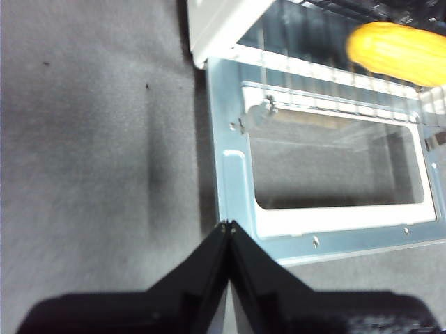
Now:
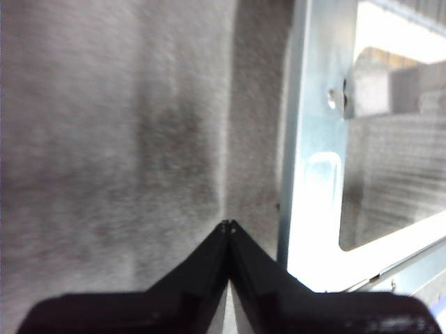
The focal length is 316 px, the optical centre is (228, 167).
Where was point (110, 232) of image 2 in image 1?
[136, 201]
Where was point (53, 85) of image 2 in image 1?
[113, 134]
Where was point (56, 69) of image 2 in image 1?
[115, 128]
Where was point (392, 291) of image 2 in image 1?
[314, 245]
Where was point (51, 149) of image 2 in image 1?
[111, 159]
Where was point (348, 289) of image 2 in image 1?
[271, 232]
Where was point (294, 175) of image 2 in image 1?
[218, 158]
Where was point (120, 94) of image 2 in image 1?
[141, 138]
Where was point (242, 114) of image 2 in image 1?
[206, 148]
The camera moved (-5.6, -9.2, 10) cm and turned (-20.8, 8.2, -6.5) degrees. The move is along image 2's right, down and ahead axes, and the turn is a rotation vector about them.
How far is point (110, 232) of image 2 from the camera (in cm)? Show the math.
Match in image 1: (136, 201)
Lens distortion: small
Without the rotation = (136, 201) rotated by (20.8, -8.2, 6.5) degrees = (83, 68)
Shift in y = 68 - 232 = -164 px
Pixels from centre = 68 - 167 = -99 px
Depth = (focal length × move down - pixels from centre × move ahead) / shift = (316 × (-9.2) - (-99) × 10) / (-164) = (-2907.2 - (-990)) / (-164) = -1917.2 / (-164) = 11.7 cm
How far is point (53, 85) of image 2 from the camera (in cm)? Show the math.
Match in image 1: (113, 134)
Lens distortion: small
Without the rotation = (113, 134) rotated by (20.8, -8.2, 6.5) degrees = (52, -19)
Shift in y = -19 - 85 = -104 px
Pixels from centre = -19 - 167 = -186 px
Depth = (focal length × move down - pixels from centre × move ahead) / shift = (316 × (-9.2) - (-186) × 10) / (-104) = (-2907.2 - (-1860)) / (-104) = -1047.2 / (-104) = 10.1 cm
